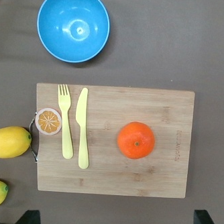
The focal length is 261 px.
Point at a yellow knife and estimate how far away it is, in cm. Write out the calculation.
Pixel: (82, 127)
Opposite edges: (82, 89), (82, 168)
Span in the image = 168 − 89 = 79 px
Physical span ≈ 17.0 cm
Distance = focal length × physical span ÷ span in the image = 261 × 17.0 ÷ 79 = 56.2 cm
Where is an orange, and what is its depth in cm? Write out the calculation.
Pixel: (136, 139)
Opposite edges: (118, 149), (152, 132)
Span in the image = √((152 − 118)² + (149 − 132)²) = 38 px
Physical span ≈ 7.3 cm
Distance = focal length × physical span ÷ span in the image = 261 × 7.3 ÷ 38 = 50.1 cm
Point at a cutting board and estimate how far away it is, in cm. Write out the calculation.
Pixel: (115, 139)
Opposite edges: (38, 137), (189, 144)
Span in the image = √((189 − 38)² + (144 − 137)²) = 151 px
Physical span ≈ 32.3 cm
Distance = focal length × physical span ÷ span in the image = 261 × 32.3 ÷ 151 = 55.8 cm
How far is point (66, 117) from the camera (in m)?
0.542
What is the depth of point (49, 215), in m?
0.596
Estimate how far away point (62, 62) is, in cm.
54.1
